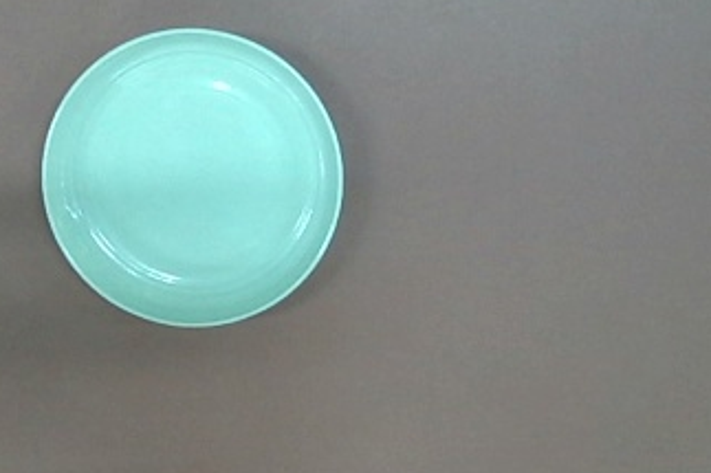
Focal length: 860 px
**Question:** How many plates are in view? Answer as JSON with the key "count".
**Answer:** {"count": 1}

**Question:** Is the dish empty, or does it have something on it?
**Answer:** The dish is empty.

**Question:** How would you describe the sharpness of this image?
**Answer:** Slightly soft and grainy

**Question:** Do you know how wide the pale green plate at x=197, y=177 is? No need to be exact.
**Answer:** 8 in

